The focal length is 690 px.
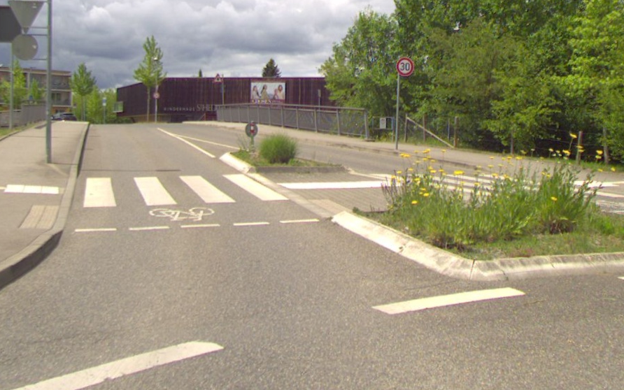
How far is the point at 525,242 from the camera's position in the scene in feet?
26.2

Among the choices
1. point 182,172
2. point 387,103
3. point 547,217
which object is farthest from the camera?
point 387,103

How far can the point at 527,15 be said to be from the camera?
28.7 m

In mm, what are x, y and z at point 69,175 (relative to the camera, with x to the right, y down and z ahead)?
(-5143, -407, 14574)

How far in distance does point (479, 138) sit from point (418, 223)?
16984mm

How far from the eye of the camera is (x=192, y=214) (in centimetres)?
1018

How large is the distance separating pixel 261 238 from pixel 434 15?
2339 cm

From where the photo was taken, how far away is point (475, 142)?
81.8 feet

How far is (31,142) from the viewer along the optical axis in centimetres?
2066

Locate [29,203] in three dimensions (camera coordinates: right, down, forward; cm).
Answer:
(-438, 13, 1070)

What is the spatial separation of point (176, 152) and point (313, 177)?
701 cm

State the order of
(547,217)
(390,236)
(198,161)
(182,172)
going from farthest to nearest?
(198,161), (182,172), (547,217), (390,236)

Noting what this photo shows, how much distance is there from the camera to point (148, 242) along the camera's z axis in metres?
8.11

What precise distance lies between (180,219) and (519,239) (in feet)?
15.0

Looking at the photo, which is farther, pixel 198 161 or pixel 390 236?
pixel 198 161

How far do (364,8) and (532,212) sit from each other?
1045 inches

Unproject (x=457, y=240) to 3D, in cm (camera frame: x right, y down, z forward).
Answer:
(158, 46, 769)

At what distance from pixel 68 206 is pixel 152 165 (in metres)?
6.52

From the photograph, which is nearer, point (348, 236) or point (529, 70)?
point (348, 236)

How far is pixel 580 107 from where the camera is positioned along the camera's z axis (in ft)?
83.0

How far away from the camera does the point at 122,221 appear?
374 inches

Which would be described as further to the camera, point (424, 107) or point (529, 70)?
point (424, 107)

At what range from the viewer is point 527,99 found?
22.5 metres
